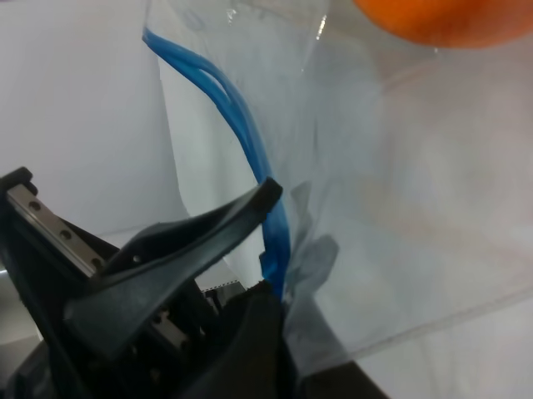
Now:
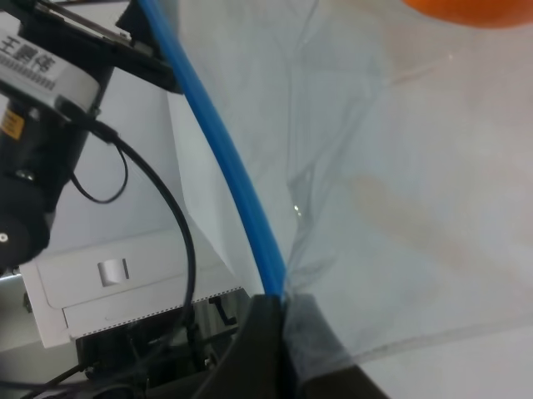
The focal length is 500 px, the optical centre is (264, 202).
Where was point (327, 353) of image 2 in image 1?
on the gripper
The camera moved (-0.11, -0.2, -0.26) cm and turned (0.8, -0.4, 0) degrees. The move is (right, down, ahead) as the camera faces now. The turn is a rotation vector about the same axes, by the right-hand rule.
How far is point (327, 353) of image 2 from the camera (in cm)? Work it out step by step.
Same point in image 1: it moves with the camera, so can't triangulate
Depth by eye: about 9.0 cm
